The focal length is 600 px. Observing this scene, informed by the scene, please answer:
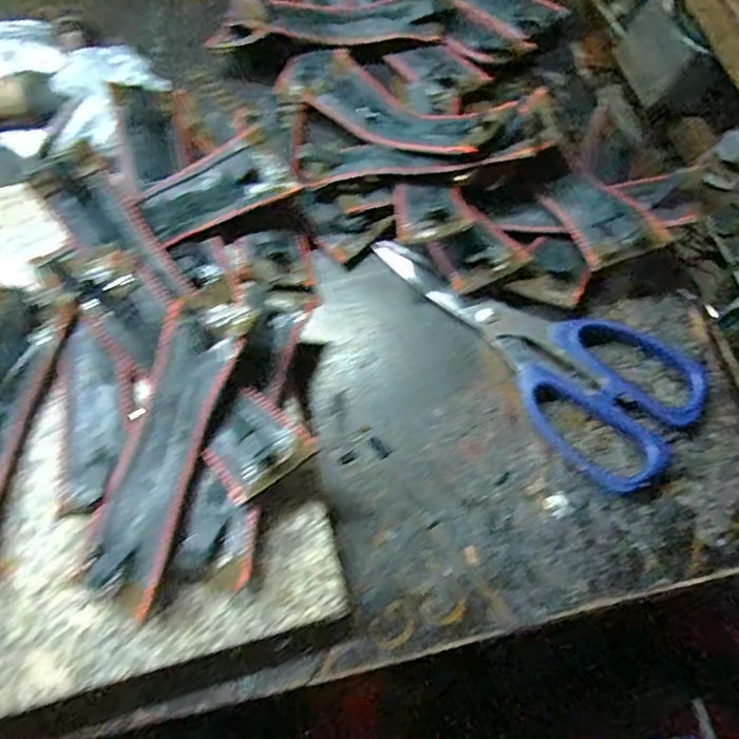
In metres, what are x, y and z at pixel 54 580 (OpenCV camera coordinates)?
(-0.137, 0.091, 0.260)

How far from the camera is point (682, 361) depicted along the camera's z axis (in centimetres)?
29.8

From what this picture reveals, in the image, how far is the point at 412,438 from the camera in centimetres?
30.1

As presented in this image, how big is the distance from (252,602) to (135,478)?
0.075m

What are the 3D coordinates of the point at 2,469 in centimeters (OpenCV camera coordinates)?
(-16.7, 4.5, 27.2)

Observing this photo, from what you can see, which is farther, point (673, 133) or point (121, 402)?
point (673, 133)

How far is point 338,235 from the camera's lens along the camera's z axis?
1.117ft

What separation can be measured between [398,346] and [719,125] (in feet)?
3.111

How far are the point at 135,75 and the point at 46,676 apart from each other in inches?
12.74

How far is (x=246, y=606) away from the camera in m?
0.259

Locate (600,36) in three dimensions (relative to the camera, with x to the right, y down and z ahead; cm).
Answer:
(40.7, -58.8, 105.8)

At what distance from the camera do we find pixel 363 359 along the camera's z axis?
1.042 ft

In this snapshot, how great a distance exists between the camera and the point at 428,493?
0.953 feet

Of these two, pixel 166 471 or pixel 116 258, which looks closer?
pixel 166 471

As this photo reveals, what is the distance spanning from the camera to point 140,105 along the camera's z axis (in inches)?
13.53

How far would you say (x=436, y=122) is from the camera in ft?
1.120

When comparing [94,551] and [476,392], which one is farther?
[476,392]

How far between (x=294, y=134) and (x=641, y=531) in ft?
0.959

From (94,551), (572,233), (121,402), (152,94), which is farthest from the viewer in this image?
(152,94)

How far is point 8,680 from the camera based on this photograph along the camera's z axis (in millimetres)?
246

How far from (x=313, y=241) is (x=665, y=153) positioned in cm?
101.4

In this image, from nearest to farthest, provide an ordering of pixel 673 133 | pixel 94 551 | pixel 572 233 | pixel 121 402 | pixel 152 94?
1. pixel 94 551
2. pixel 121 402
3. pixel 572 233
4. pixel 152 94
5. pixel 673 133

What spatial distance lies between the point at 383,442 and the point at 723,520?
0.538 ft
